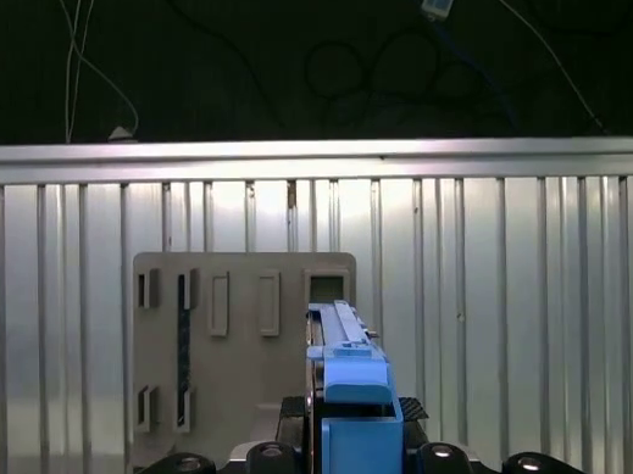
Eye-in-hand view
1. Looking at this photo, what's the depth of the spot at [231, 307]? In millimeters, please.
Roughly 448 mm from the viewpoint.
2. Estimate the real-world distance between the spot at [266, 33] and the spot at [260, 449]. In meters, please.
1.327 m or so.
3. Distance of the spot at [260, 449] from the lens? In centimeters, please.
Somewhere near 11.2 cm.
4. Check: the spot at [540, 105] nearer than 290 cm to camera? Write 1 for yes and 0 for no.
1
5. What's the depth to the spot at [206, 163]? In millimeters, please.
About 460 mm from the camera.
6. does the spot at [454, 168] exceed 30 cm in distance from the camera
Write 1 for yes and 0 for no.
1
